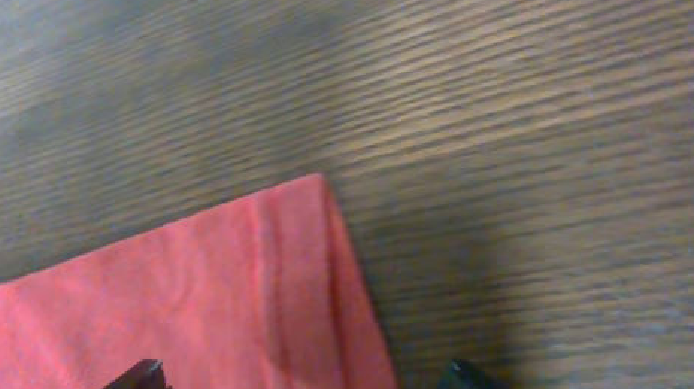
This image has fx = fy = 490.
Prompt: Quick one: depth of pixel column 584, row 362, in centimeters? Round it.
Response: approximately 10 cm

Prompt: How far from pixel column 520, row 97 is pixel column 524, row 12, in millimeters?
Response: approximately 22 mm

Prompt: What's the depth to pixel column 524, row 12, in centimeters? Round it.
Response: approximately 12 cm

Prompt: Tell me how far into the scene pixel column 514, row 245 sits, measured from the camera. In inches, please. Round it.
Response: approximately 4 in

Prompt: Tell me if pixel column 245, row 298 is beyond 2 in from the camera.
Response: yes

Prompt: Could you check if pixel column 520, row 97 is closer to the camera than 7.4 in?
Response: yes

